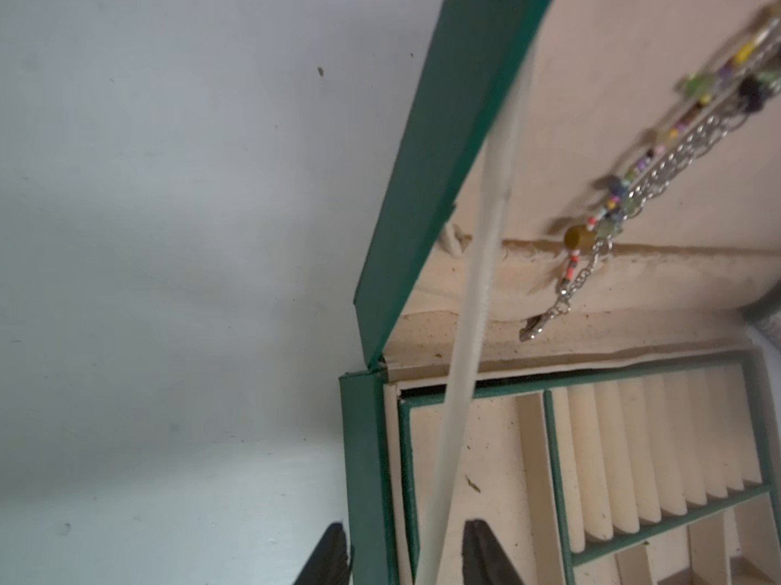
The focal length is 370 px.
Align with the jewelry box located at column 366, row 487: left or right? left
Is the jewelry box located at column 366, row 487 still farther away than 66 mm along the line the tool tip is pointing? No
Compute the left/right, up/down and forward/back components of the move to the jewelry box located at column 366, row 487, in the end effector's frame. 16 mm to the left, 27 mm down and 39 mm forward
